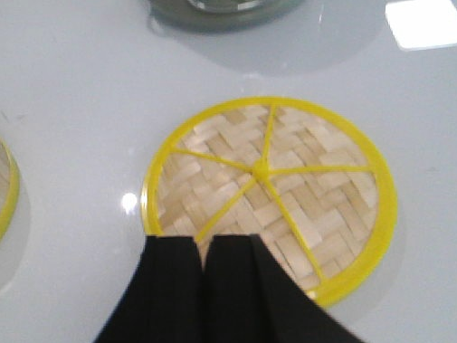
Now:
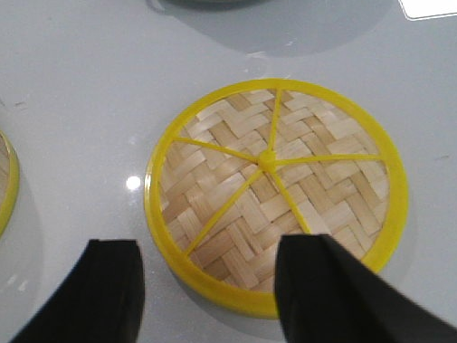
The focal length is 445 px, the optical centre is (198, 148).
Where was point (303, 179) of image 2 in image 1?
[295, 188]
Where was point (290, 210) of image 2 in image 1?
[283, 216]
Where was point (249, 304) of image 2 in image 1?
hidden
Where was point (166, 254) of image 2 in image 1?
hidden
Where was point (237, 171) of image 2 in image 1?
[232, 180]
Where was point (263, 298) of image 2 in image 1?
hidden
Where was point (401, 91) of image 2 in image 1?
[389, 110]
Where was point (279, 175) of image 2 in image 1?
[272, 183]
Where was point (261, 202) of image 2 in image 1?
[254, 209]
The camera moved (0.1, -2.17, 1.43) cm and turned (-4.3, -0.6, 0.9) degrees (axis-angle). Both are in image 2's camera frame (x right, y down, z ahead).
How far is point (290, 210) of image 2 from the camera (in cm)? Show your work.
In image 1: (283, 216)
Lens distortion: small
With the camera's turn undone = (283, 216) rotated by (4.3, 0.6, -0.9) degrees = (288, 181)
Disparity in y = 181 - 210 = -29 px
Pixels from centre = 181 - 148 = 33 px
Depth = (focal length * move down - pixels from centre * move ahead) / disparity = (445 * (-2.17) - 33 * 1.43) / (-29) = (-965.65 - 47.19) / (-29) = -1012.84 / (-29) = 34.9 cm
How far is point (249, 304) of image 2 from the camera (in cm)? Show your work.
In image 1: hidden, so can't triangulate
Depth by eye ~ 33.3 cm
